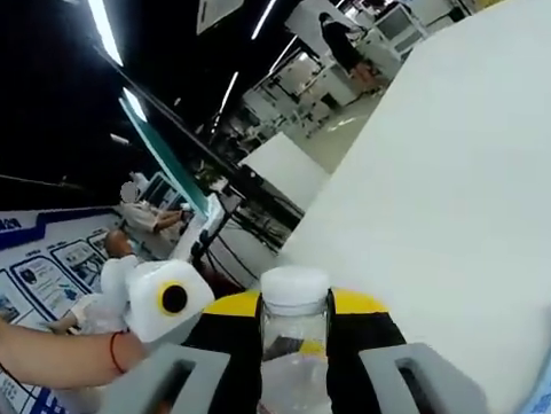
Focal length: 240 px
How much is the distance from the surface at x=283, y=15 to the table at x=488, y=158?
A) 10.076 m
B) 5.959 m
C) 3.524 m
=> B)
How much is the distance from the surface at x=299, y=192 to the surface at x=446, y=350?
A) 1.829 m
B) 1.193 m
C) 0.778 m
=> A)
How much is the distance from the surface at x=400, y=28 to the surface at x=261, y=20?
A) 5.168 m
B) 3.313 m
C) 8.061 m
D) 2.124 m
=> B)
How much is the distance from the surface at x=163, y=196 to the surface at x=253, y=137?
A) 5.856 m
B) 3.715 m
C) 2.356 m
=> C)
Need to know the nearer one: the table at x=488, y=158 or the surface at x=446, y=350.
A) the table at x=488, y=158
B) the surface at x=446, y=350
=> B)
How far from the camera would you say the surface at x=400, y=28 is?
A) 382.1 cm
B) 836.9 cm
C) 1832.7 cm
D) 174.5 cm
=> D)
